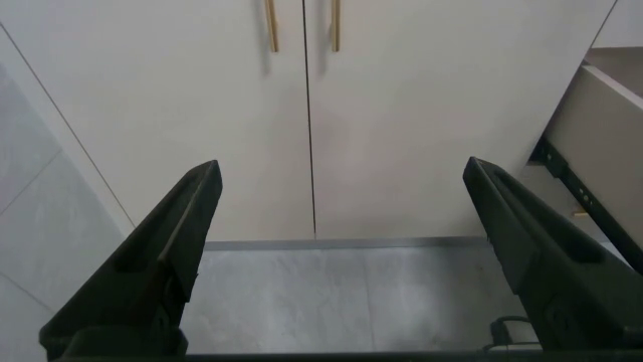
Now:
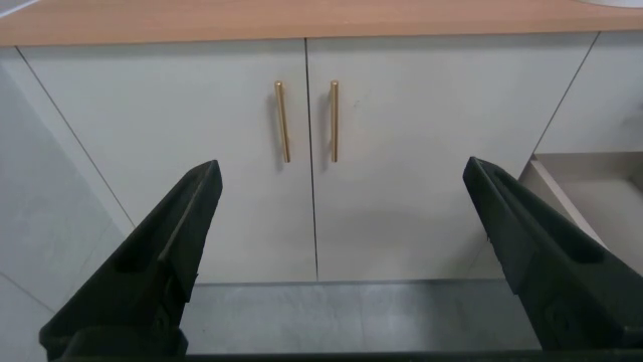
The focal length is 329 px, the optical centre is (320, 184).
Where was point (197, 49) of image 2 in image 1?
out of view
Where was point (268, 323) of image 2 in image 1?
[258, 290]
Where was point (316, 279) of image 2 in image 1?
[314, 237]
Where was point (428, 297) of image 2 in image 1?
[442, 261]
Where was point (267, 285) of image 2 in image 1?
[258, 250]
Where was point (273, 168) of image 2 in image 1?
[260, 72]
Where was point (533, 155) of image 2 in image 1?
[585, 56]
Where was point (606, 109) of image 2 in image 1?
out of view
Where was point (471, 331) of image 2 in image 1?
[495, 298]
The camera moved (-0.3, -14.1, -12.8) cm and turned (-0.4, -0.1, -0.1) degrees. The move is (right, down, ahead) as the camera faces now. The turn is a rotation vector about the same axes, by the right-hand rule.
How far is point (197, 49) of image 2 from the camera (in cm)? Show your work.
In image 1: out of view, so can't triangulate
Depth ≈ 44.2 cm
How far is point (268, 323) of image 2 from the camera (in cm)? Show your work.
In image 1: (258, 290)
Lens distortion: small
Without the rotation = (258, 290) rotated by (0.4, 0.1, 0.1) degrees = (259, 287)
Parallax in y = 287 - 323 = -36 px
Pixels from centre = 287 - 184 = 103 px
Depth = (focal length · move down - pixels from centre · move ahead) / parallax = (329 · (-14.1) - 103 · (-12.8)) / (-36) = (-4638.9 - (-1318.4)) / (-36) = -3320.5 / (-36) = 92.2 cm
